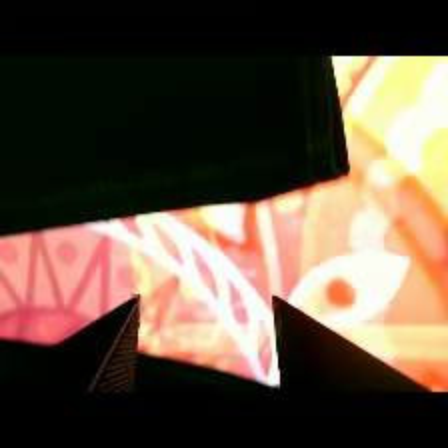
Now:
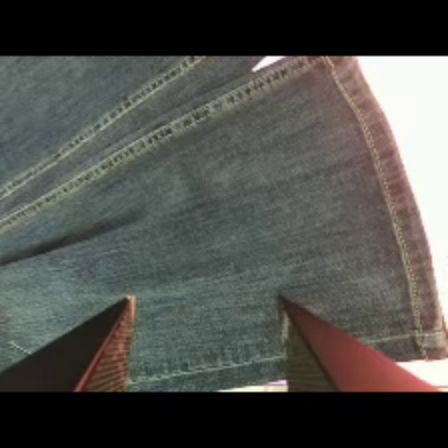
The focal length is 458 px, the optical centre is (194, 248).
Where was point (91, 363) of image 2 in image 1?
on the gripper
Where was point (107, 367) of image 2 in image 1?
on the gripper
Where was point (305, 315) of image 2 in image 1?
on the gripper
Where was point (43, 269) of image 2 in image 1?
out of view
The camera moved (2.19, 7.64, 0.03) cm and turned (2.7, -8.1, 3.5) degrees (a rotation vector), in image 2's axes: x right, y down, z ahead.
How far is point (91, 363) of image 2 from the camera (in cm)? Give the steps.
In image 1: it moves with the camera, so can't triangulate
Depth by eye: about 11.9 cm
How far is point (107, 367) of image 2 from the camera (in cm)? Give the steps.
In image 1: it moves with the camera, so can't triangulate
Depth by eye: about 13.4 cm
